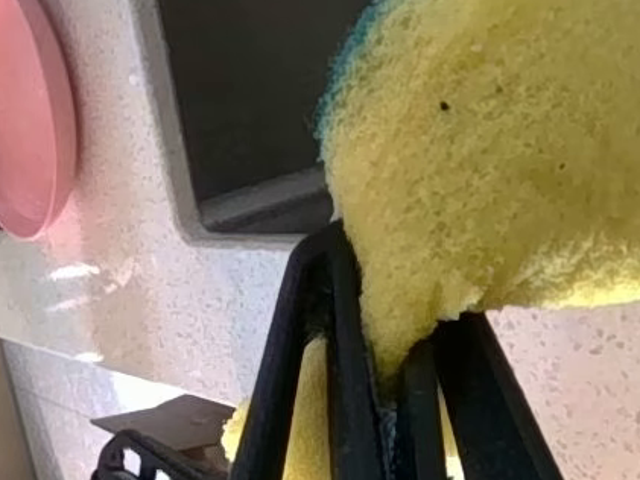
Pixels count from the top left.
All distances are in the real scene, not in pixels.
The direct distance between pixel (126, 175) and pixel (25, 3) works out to 13cm.
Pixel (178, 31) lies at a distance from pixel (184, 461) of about 32cm.
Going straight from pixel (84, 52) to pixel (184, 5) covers 8cm.
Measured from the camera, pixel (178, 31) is 59cm away.
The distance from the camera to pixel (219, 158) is 60cm.
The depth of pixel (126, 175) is 63cm.
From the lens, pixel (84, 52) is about 63cm away.
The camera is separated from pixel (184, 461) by 72cm.
